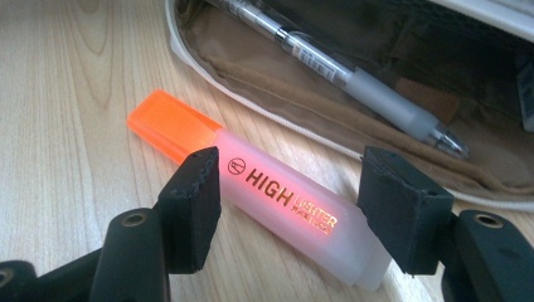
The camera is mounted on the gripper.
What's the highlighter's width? 2.4 cm
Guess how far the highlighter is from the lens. 10.1 cm
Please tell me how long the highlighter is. 12.1 cm
